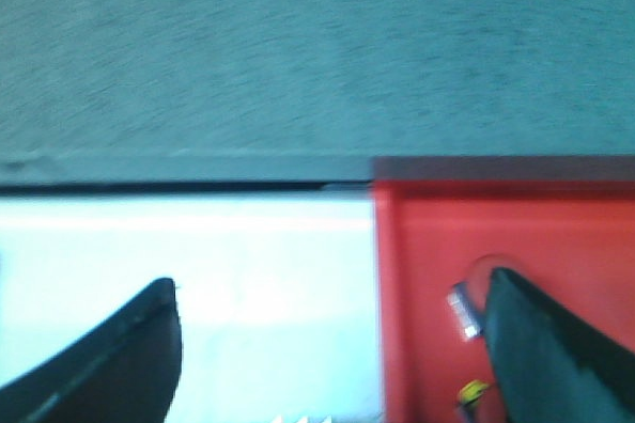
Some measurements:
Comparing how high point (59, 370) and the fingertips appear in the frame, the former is lower.
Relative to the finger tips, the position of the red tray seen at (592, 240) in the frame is higher.
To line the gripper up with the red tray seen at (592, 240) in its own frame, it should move 18.6 cm to the right and 11.3 cm down.
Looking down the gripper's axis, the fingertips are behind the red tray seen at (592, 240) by 24.6 cm.
